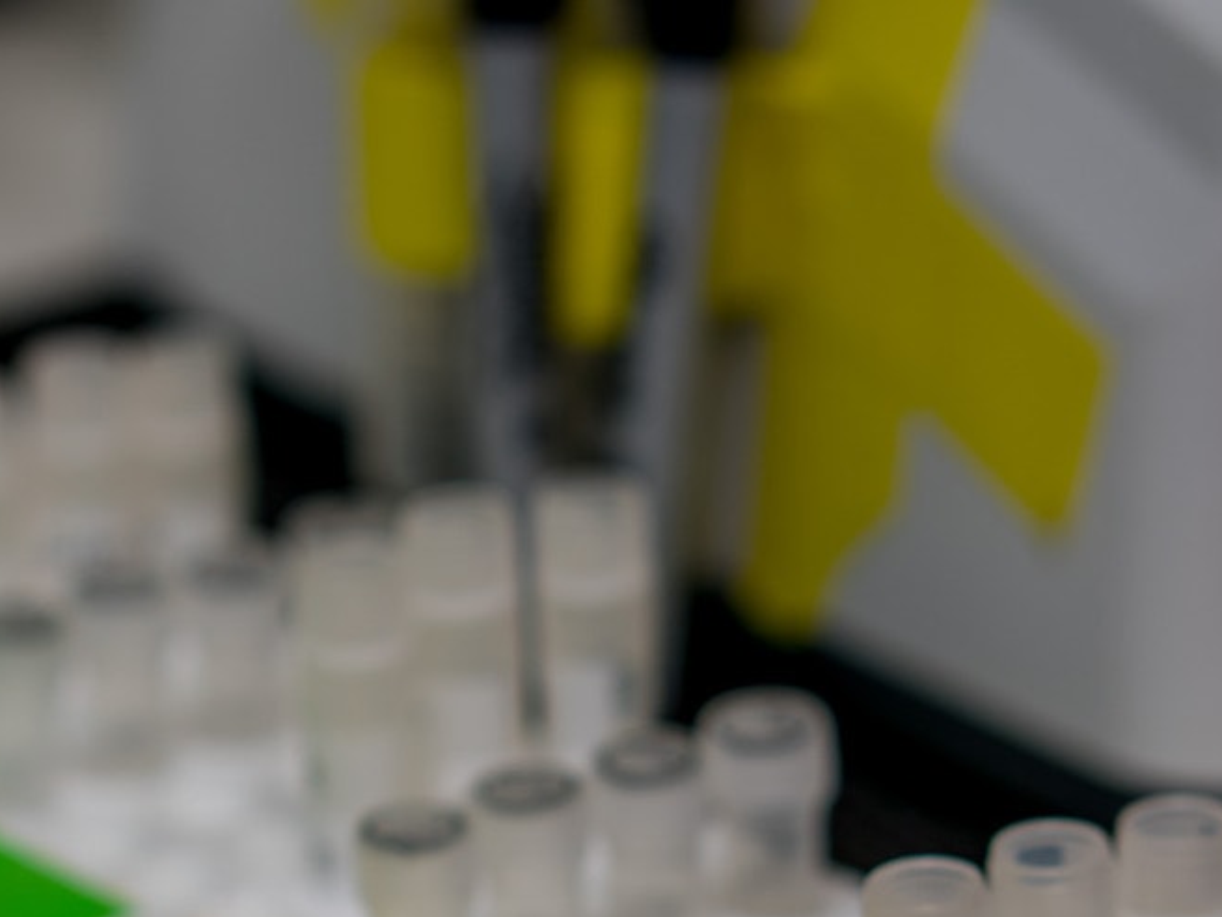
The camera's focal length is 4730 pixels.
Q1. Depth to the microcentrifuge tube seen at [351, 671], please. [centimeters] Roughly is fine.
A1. 50

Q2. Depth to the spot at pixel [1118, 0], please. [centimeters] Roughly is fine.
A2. 48

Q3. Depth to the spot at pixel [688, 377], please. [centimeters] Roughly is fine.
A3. 55

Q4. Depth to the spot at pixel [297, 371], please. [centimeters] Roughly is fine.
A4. 65

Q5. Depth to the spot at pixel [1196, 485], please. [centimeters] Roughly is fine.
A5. 49

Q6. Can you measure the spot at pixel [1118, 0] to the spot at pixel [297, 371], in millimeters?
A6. 184

